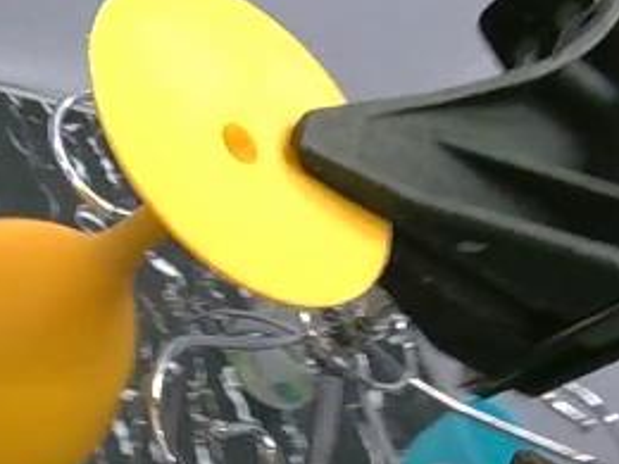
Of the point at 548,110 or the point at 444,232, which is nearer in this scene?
the point at 444,232

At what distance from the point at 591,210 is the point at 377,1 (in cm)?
76.4

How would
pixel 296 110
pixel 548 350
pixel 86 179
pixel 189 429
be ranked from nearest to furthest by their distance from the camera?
pixel 296 110
pixel 548 350
pixel 189 429
pixel 86 179

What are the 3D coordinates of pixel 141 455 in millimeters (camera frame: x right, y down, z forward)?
(-120, 160, 650)

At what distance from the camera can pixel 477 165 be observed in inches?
8.41

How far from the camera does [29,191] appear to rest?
0.75 meters

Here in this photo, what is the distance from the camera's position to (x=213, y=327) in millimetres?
791

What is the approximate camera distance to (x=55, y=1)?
0.79 meters

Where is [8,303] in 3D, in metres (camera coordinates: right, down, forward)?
(-0.068, 0.016, 0.206)

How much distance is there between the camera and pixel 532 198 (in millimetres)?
216

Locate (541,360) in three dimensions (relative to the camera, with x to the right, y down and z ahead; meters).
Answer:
(0.055, 0.031, 0.224)

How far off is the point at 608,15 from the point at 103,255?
14.0 centimetres

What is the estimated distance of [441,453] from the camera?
0.65m

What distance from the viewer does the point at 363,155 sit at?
0.19m

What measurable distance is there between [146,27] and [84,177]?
647mm

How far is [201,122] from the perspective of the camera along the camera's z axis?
0.576 ft

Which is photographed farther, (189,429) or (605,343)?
(189,429)

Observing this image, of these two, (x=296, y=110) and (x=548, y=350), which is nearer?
(x=296, y=110)

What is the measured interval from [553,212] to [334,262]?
6.2 centimetres

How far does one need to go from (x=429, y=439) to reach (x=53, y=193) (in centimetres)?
36.2

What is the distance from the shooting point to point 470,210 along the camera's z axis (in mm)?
198

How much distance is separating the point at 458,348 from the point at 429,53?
84.3 centimetres

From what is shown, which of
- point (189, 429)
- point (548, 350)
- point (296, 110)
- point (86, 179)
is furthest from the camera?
point (86, 179)
